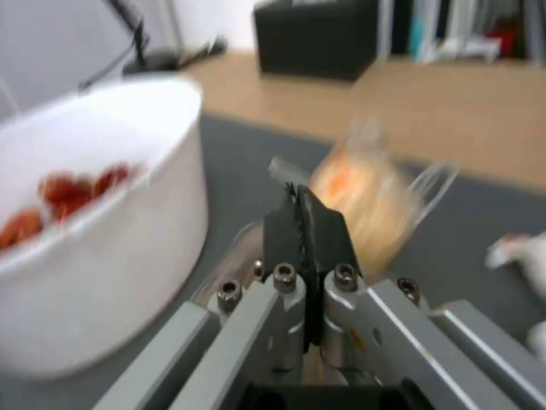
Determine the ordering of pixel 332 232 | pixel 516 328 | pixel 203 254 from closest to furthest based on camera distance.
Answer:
pixel 332 232 < pixel 516 328 < pixel 203 254

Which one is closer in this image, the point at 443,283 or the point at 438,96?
the point at 443,283

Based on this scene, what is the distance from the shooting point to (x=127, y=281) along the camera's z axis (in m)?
0.184

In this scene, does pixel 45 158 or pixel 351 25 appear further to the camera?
pixel 351 25

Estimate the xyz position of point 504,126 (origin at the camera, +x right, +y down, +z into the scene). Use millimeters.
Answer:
(267, -67, 314)

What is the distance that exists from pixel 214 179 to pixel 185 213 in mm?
122

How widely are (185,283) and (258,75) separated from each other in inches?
17.45

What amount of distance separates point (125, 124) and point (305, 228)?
27.5 centimetres

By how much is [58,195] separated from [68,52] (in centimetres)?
65.3

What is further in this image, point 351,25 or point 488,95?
point 351,25

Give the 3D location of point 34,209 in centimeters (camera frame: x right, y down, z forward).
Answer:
(-24.2, 0.5, 27.8)

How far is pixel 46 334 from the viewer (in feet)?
0.551

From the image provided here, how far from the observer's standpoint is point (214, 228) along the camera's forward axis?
275 mm

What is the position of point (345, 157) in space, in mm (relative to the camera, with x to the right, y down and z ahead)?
(55, -26, 211)

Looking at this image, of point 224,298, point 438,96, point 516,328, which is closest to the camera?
point 224,298

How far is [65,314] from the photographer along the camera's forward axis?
16.5cm

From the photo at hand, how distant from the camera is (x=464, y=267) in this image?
0.199m

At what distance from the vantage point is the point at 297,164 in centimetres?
32.8

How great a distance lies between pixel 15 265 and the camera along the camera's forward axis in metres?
0.132

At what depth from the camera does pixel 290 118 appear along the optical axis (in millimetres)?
430

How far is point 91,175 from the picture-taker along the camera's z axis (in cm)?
31.9

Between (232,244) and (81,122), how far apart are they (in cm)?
20.4

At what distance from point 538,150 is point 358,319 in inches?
12.52
